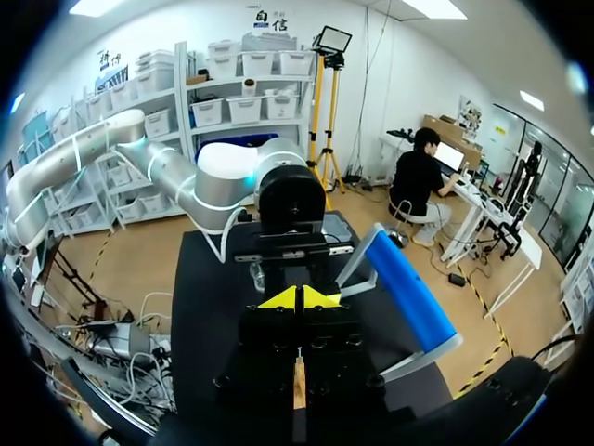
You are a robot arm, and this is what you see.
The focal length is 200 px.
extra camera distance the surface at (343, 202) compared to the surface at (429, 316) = 2118 mm.
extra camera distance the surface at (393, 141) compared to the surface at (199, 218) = 1682 mm.
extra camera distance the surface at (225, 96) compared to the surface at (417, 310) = 1378 mm.
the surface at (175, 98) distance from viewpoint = 1178 mm.
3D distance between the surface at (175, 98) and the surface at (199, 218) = 1566 mm.
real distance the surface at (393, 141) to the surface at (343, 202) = 978 mm.
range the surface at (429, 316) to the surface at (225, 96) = 2235 mm.
